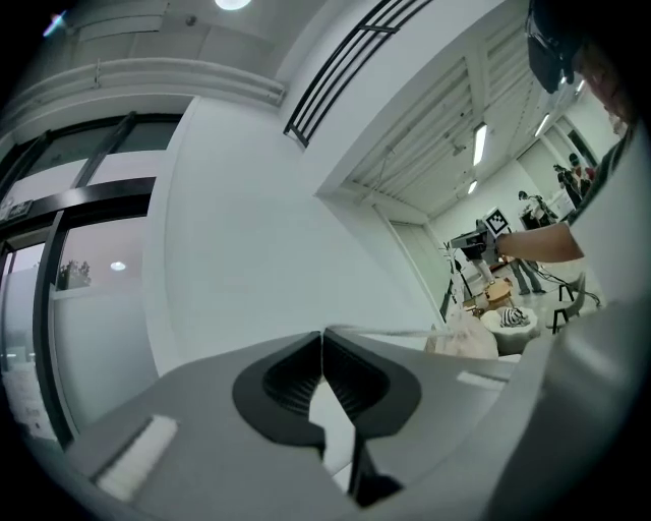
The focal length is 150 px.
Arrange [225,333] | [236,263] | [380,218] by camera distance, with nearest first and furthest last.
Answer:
[225,333] → [236,263] → [380,218]

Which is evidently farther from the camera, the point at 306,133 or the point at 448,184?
the point at 448,184

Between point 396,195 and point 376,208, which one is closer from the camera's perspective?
point 376,208

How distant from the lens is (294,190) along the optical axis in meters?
1.222

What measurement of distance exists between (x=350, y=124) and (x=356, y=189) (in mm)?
836

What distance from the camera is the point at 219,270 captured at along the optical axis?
603 mm

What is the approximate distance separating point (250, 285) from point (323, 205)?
1001 mm

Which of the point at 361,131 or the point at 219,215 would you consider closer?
the point at 219,215

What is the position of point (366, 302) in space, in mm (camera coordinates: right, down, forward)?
(309, 314, 1037)

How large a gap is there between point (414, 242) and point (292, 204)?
3.144 meters

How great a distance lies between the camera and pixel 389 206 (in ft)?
7.884

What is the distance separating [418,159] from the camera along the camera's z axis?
75.02 inches

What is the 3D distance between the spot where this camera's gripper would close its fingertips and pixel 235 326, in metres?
0.600

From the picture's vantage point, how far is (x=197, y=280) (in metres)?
0.530

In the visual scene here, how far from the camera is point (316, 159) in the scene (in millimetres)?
1250

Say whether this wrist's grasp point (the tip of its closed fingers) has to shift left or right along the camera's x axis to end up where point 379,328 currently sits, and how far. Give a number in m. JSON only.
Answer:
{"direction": "right", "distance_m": 0.390}

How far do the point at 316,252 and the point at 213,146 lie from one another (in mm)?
1243

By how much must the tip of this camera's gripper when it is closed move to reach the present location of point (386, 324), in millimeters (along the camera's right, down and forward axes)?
(461, 436, 932)

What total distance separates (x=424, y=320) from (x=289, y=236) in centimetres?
164.5

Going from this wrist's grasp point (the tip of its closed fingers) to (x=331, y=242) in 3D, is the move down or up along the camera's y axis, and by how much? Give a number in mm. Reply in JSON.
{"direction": "up", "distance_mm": 171}

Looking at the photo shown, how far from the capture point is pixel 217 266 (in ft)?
1.986

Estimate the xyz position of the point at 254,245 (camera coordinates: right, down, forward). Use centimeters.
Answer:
(-35.6, -6.6, 76.5)

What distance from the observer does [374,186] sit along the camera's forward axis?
7.042 ft

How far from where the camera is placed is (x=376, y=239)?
165.7 centimetres

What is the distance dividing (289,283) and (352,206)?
1336mm

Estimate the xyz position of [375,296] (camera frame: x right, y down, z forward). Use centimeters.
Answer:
(40.9, 29.7, 113.1)

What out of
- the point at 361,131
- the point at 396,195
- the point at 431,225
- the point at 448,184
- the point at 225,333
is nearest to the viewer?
the point at 225,333
